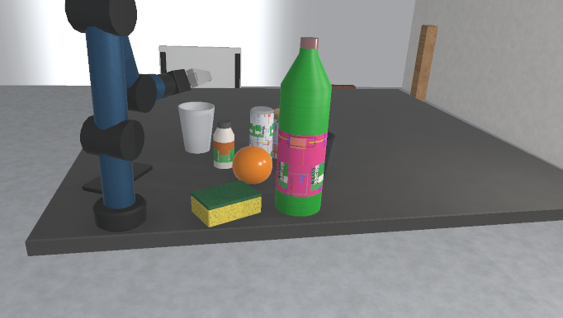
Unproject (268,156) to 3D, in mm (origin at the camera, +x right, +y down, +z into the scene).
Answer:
(-27, -4, 892)

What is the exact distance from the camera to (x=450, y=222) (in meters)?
0.834

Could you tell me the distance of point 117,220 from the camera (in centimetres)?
69.9

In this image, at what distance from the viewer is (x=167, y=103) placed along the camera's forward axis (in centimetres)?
149.2

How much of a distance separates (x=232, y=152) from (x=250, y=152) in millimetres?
112

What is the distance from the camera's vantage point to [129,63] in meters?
0.688

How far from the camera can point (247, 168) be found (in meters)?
0.867

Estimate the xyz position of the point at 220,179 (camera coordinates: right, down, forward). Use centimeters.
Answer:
(-13.1, 4.3, 92.7)

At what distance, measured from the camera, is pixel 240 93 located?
5.529ft

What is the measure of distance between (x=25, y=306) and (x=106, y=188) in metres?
1.236

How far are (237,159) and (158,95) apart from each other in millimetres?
199

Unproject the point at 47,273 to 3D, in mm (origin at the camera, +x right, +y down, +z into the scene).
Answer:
(-978, 477, 1795)

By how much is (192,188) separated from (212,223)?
0.535 feet

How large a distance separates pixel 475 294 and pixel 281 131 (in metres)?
1.465

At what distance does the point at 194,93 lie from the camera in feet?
5.403

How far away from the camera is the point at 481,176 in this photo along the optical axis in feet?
3.330

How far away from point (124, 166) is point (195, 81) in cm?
26.6

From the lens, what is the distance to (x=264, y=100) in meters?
1.593
